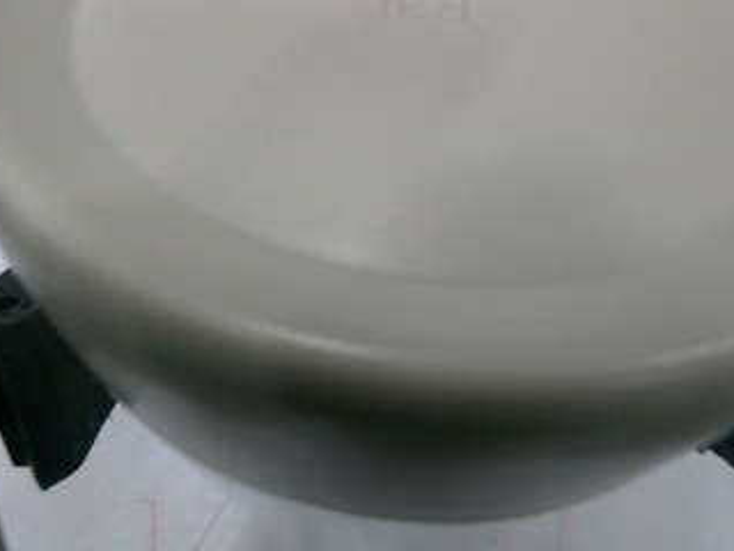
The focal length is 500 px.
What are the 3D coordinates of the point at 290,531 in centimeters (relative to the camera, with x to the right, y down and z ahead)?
(-2.8, 9.3, 17.9)

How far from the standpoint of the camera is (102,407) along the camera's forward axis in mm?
82

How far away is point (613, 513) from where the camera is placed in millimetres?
192

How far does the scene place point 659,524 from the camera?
0.19 m

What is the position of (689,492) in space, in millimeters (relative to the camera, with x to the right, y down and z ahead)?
(124, 84, 198)

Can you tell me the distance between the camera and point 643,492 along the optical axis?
19.6 cm

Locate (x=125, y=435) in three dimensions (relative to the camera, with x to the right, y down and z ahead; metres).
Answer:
(-0.096, 0.063, 0.193)

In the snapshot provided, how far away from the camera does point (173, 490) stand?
0.18m

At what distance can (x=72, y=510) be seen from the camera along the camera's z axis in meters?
0.18

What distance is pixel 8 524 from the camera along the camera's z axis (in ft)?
0.57

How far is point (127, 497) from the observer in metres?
0.18

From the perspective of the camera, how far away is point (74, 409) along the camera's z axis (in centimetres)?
7.6
